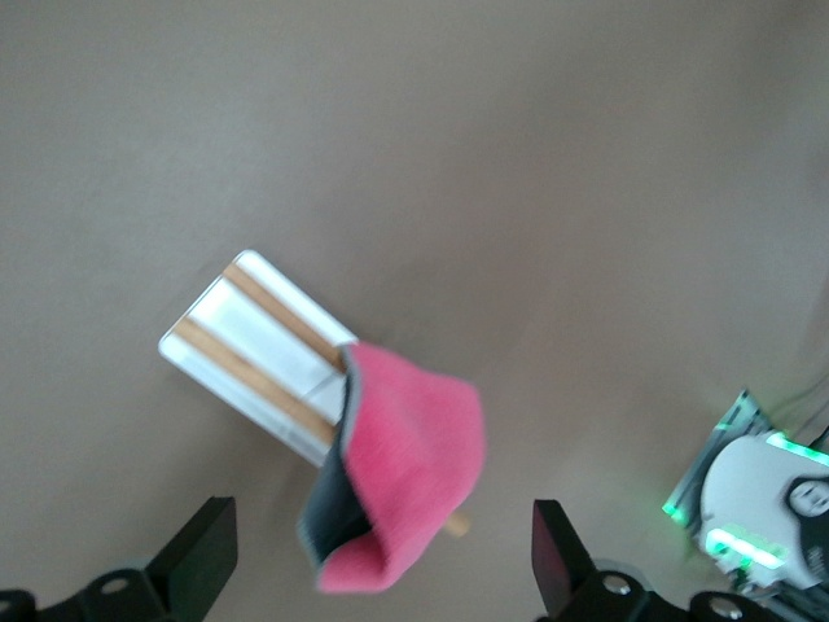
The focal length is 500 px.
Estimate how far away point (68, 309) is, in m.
0.361
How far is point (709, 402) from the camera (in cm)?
61.9
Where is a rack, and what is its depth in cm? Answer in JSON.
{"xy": [245, 340], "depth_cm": 40.5}
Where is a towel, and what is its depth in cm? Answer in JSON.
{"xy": [411, 456], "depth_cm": 30.3}
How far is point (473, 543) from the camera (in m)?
0.495
